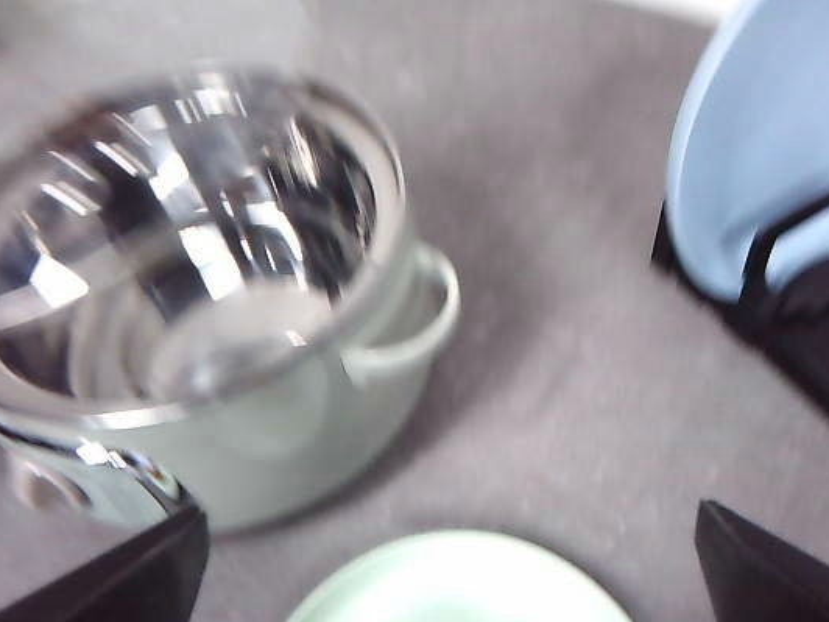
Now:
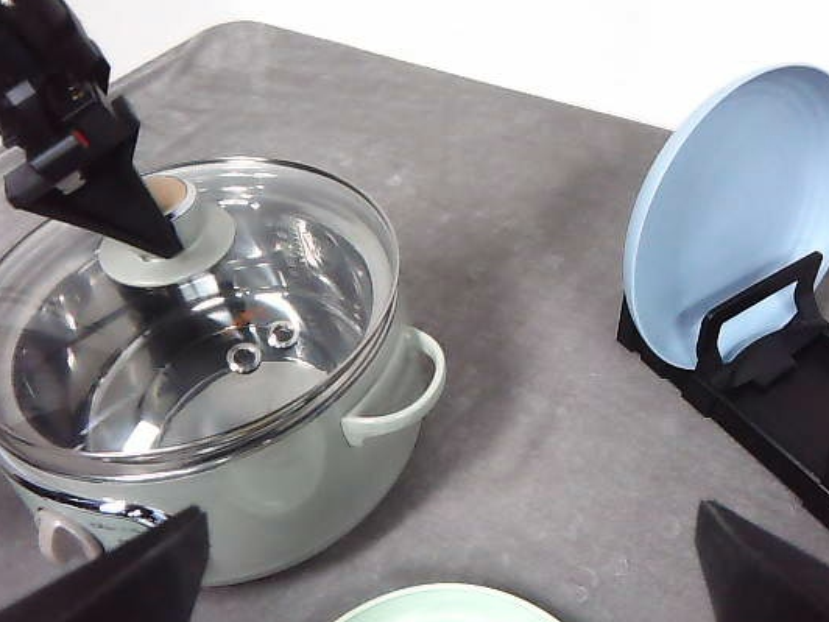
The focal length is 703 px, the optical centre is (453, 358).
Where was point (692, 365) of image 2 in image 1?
[738, 289]
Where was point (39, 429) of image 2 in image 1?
[12, 367]
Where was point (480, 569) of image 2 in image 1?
[498, 516]
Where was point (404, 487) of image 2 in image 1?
[415, 425]
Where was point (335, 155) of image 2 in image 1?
[337, 49]
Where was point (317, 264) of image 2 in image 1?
[315, 176]
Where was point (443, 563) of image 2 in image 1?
[457, 508]
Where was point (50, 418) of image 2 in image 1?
[24, 355]
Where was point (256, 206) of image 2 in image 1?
[246, 114]
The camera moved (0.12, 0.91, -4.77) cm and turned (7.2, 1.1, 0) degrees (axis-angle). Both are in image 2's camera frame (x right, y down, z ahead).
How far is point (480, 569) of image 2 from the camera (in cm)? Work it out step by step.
In image 1: (498, 516)
Lens distortion: small
With the camera's turn undone = (498, 516) rotated by (-7.2, -1.1, 0) degrees = (486, 612)
Shift in y = 612 - 569 = 43 px
Pixels from centre = 612 - 358 = 254 px
Depth = (focal length * move down - pixels from centre * move ahead) / shift = (703 * 0.91 - 254 * (-4.77)) / 43 = (639.73 - (-1211.58)) / 43 = 1851.31 / 43 = 43.1 cm
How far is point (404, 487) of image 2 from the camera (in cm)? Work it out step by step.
In image 1: (415, 425)
Lens distortion: small
With the camera's turn undone = (415, 425) rotated by (-7.2, -1.1, 0) degrees = (401, 516)
Shift in y = 516 - 487 = 29 px
Pixels from centre = 516 - 358 = 158 px
Depth = (focal length * move down - pixels from centre * move ahead) / shift = (703 * 0.91 - 158 * (-4.77)) / 29 = (639.73 - (-753.66)) / 29 = 1393.39 / 29 = 48.0 cm
